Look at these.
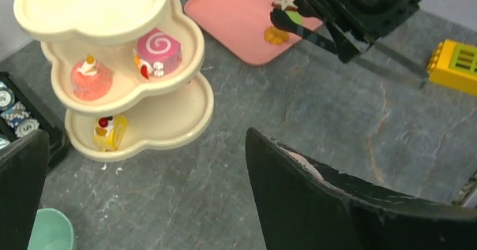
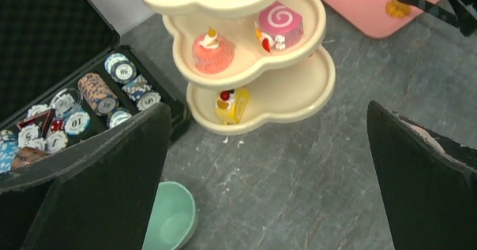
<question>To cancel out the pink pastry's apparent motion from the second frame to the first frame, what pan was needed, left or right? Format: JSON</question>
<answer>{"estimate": "left"}</answer>
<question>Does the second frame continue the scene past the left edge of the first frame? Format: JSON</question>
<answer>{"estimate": "yes"}</answer>
